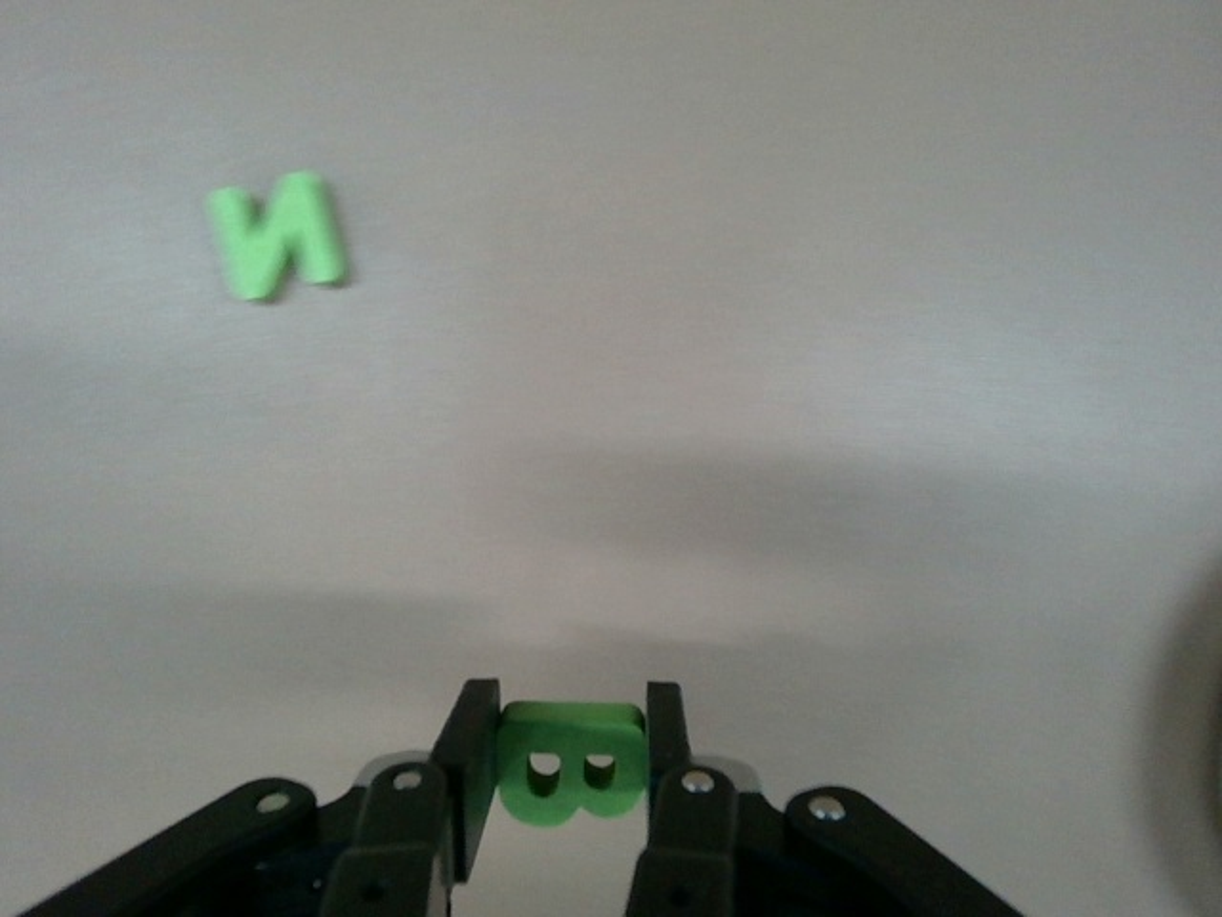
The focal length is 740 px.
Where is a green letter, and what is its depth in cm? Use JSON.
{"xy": [294, 228], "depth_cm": 20.7}
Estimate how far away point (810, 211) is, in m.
0.23
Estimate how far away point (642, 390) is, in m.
0.23
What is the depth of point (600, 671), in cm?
23.6
